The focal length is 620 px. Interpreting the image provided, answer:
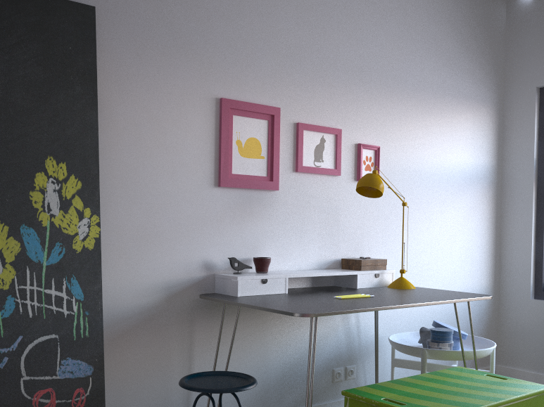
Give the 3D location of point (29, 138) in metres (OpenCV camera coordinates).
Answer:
(-0.95, -0.26, 2.47)

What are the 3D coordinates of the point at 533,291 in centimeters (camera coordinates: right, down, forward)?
(190, 64, 448)

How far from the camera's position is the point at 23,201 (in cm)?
242

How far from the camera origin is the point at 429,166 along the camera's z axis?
4148mm

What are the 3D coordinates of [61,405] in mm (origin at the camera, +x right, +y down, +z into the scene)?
(-825, 792, 2413)

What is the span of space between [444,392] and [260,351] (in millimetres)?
1067

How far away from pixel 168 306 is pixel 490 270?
268 centimetres

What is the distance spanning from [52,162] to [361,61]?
2003mm

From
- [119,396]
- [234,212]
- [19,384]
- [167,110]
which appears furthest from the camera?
[234,212]

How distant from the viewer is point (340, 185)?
3637 mm

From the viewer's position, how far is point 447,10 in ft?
14.0

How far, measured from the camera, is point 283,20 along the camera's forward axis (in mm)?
3391

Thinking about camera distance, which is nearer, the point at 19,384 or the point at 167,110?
the point at 19,384

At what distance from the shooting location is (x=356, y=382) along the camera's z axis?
12.1ft

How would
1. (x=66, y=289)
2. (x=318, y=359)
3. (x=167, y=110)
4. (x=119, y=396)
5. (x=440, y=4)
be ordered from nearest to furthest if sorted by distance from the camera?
(x=66, y=289) < (x=119, y=396) < (x=167, y=110) < (x=318, y=359) < (x=440, y=4)

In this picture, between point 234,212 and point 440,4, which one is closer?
point 234,212

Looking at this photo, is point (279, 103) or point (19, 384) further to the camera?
point (279, 103)

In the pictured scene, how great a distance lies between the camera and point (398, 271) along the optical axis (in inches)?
155

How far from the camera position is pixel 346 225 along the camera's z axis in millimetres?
3664

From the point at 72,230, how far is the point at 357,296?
1340mm

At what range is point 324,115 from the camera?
357cm

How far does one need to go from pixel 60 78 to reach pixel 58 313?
953 millimetres

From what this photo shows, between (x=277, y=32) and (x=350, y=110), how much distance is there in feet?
2.15
